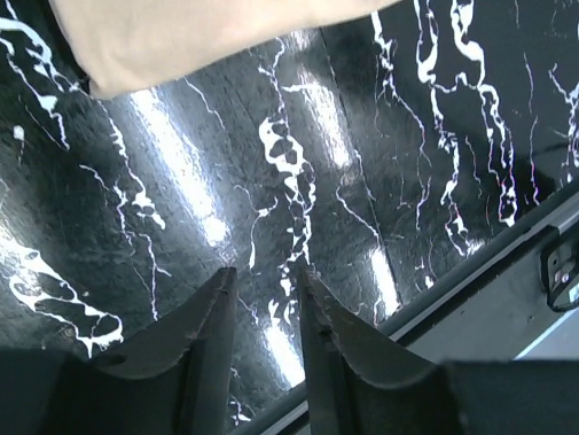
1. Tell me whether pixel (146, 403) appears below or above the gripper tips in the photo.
Pixel (146, 403) appears below the gripper tips in the photo.
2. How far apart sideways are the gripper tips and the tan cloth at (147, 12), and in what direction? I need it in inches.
About 2.2 inches to the left, I think.
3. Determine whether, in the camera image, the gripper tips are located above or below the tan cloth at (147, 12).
In the camera image, the gripper tips are below the tan cloth at (147, 12).
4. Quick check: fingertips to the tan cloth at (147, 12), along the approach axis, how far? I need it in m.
0.124 metres in the pointing direction.
